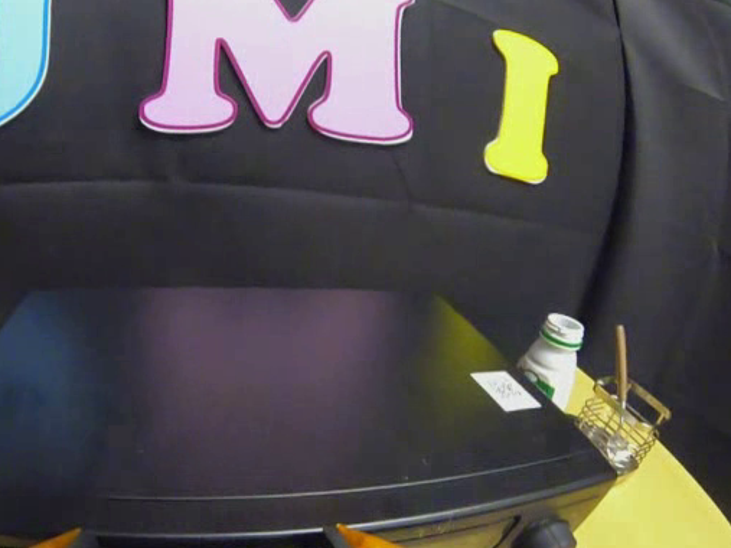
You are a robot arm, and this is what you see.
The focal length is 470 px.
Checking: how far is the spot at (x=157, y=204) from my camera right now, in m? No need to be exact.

0.56

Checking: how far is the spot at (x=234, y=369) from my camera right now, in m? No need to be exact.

0.21

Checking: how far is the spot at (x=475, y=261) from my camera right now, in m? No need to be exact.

0.77

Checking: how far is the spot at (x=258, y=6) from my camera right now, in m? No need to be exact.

0.52

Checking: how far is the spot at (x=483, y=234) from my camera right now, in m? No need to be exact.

0.76

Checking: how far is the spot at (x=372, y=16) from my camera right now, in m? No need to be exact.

0.58

